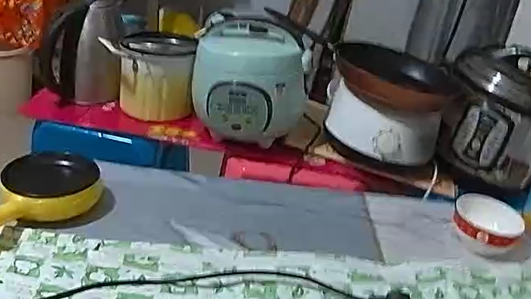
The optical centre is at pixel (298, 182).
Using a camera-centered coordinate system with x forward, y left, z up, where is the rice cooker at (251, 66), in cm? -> (81.4, 9.1, 21.1)
